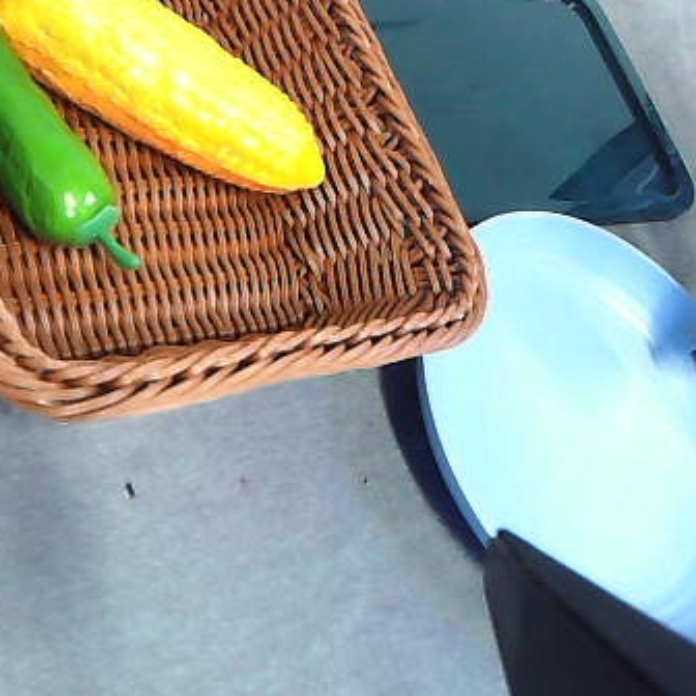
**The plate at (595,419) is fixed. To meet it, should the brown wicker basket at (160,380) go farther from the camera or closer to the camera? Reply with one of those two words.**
Farther

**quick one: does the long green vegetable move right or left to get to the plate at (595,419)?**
Right

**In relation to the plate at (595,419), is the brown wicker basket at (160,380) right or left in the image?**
Left

